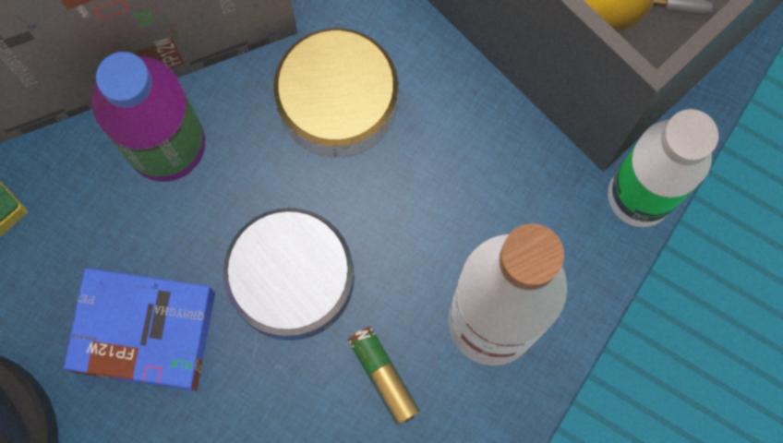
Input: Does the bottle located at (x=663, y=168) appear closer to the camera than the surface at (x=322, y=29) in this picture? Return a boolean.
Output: True
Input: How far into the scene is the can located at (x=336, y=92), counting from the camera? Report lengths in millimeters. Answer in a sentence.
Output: Relative to the camera, the can located at (x=336, y=92) sits at a depth of 795 mm.
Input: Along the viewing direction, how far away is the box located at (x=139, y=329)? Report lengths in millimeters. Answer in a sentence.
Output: Looking through the camera, the box located at (x=139, y=329) is about 766 mm away.
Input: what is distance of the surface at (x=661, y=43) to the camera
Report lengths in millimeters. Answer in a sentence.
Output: From where the picture was taken, the surface at (x=661, y=43) is about 837 mm away.
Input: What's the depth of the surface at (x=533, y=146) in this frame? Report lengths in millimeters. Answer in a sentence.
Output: The surface at (x=533, y=146) lies at roughly 823 mm from the camera.
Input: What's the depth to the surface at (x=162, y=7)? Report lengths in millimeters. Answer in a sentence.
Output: The range from the camera to the surface at (x=162, y=7) is 723 mm.
